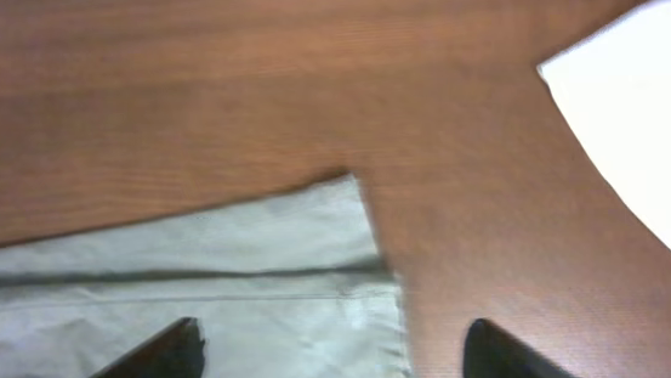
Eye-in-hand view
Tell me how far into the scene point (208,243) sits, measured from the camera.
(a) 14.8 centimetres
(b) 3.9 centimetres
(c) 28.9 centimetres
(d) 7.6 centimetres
c
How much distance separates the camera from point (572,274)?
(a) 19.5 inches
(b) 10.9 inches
b
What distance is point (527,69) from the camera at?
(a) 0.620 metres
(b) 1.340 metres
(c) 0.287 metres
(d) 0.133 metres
c
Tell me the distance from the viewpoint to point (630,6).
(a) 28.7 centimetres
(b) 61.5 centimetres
a
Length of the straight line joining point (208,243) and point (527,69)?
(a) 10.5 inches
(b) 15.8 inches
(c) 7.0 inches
a
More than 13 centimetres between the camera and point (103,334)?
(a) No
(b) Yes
b
